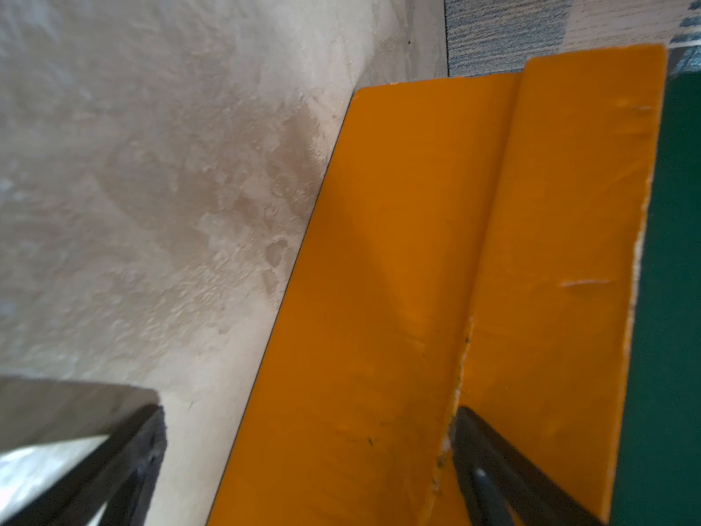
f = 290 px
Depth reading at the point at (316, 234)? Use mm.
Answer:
About 140 mm.
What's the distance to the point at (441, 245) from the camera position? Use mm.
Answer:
118 mm.
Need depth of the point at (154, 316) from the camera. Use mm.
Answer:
It's roughly 80 mm from the lens.
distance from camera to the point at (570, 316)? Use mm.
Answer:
98 mm.
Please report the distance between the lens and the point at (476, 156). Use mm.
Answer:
The camera is 123 mm from the point at (476, 156).
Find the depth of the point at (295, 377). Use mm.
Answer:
Somewhere near 123 mm.
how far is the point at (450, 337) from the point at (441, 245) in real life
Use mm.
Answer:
Somewhere around 32 mm.
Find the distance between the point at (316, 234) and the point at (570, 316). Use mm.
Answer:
They're about 95 mm apart.
